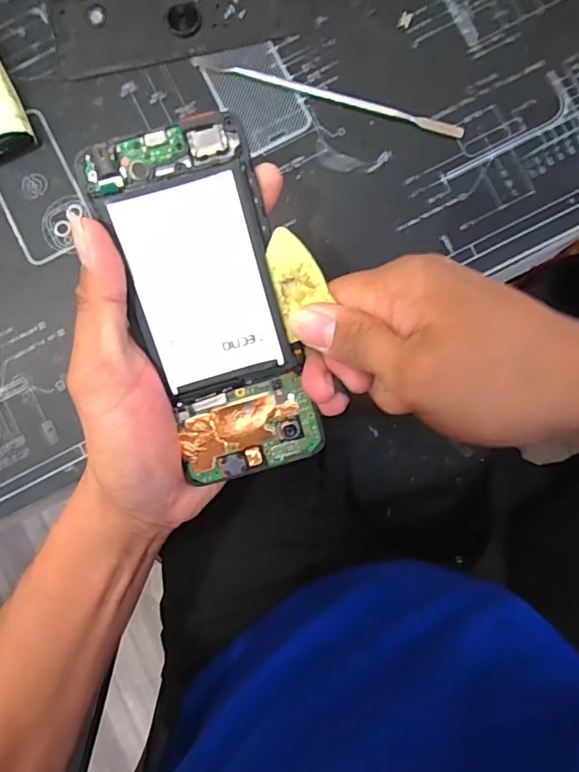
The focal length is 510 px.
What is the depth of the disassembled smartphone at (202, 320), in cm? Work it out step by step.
Edge pixels: (155, 130), (253, 473)
Real span parallel to the image plane ≈ 16.3 cm
Span in the image = √((253 − 155)² + (473 − 130)²) = 357 px
Depth = focal length × real span ÷ span in the image = 510 × 16.3 ÷ 357 = 23.3 cm
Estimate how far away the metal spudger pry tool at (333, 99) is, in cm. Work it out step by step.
Edge pixels: (208, 65), (463, 136)
Real span parallel to the image plane ≈ 15.7 cm
Span in the image = √((463 − 208)² + (136 − 65)²) = 265 px
Depth = focal length × real span ÷ span in the image = 510 × 15.7 ÷ 265 = 30.2 cm
